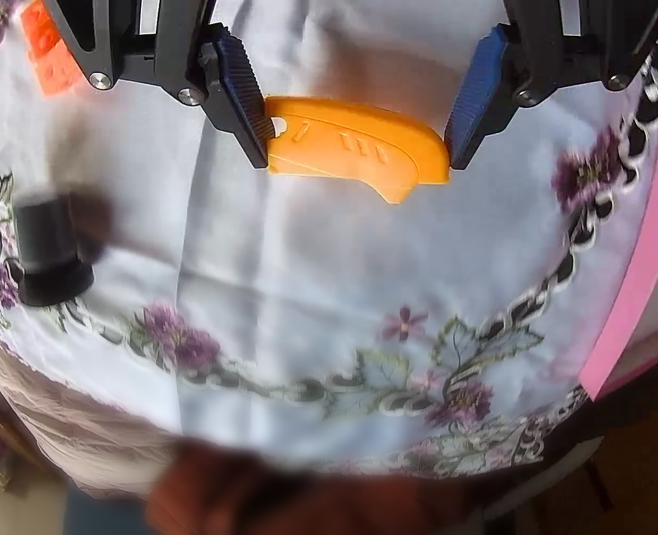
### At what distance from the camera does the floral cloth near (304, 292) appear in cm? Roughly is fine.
The depth of the floral cloth near (304, 292) is 18 centimeters.

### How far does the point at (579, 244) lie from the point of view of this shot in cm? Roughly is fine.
From where the picture was taken, the point at (579, 244) is about 16 centimeters away.

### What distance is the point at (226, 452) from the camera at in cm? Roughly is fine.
The depth of the point at (226, 452) is 42 centimeters.

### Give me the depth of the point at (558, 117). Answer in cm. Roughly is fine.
From the look of it, the point at (558, 117) is 12 centimeters from the camera.

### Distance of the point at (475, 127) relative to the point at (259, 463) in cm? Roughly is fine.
The point at (259, 463) and the point at (475, 127) are 51 centimeters apart.

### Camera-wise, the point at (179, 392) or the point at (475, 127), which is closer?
Comparing the point at (179, 392) and the point at (475, 127), the smaller distance from the camera belongs to the point at (475, 127).

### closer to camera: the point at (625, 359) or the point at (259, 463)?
Checking the point at (625, 359) against the point at (259, 463), the one with less depth is the point at (625, 359).

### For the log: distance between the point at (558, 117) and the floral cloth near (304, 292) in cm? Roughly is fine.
Going straight from the point at (558, 117) to the floral cloth near (304, 292) covers 16 centimeters.

